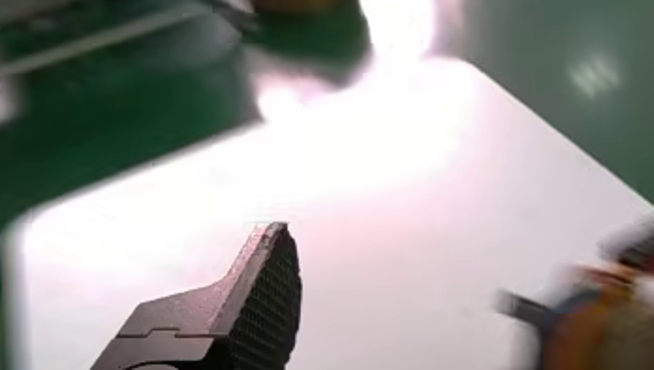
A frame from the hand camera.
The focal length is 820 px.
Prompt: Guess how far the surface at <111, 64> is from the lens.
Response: About 300.7 cm from the camera.

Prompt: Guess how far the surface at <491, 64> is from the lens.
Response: About 237.2 cm from the camera.

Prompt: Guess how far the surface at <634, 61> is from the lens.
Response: About 220.0 cm from the camera.

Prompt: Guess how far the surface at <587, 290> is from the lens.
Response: About 30.1 cm from the camera.

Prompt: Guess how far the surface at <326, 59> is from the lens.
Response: About 265.0 cm from the camera.

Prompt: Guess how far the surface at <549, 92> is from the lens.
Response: About 216.7 cm from the camera.

